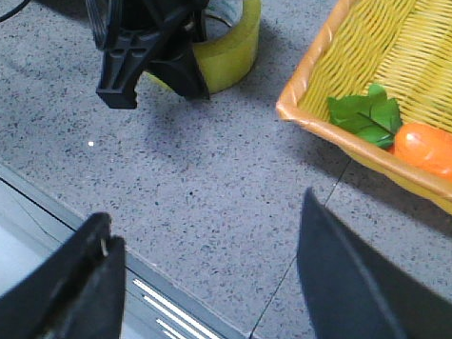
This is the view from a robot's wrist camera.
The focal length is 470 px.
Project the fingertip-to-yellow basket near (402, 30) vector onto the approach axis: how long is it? About 31.9 centimetres, forward only.
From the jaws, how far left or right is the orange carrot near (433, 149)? Estimate: 14.8 centimetres right.
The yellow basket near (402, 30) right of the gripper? yes
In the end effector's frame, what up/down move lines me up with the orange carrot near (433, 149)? Go 5.8 centimetres down.
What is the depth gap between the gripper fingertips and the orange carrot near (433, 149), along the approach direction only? I'd say 18.2 centimetres.
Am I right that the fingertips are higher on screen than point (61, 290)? Yes.
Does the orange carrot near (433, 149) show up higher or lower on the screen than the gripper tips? In the photo, the orange carrot near (433, 149) appears higher than the gripper tips.
